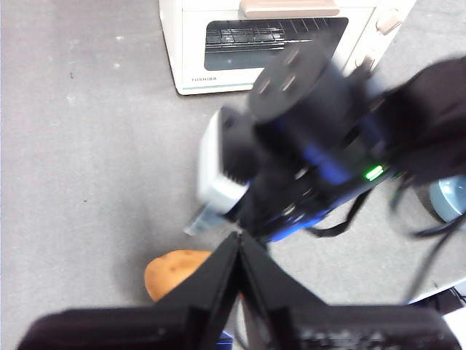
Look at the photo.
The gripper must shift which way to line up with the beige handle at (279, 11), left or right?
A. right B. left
A
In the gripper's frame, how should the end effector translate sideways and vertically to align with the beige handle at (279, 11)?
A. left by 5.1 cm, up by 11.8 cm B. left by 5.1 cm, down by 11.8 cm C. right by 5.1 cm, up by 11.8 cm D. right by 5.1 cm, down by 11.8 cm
C
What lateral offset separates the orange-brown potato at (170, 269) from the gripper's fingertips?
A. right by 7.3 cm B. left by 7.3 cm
B
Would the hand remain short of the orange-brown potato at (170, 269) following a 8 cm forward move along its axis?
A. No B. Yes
B
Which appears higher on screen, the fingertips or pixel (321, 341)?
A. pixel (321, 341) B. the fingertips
B
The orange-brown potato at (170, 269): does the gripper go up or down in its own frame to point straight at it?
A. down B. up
A
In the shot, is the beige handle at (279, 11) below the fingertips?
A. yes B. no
B
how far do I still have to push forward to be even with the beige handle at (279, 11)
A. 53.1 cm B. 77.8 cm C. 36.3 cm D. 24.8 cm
C
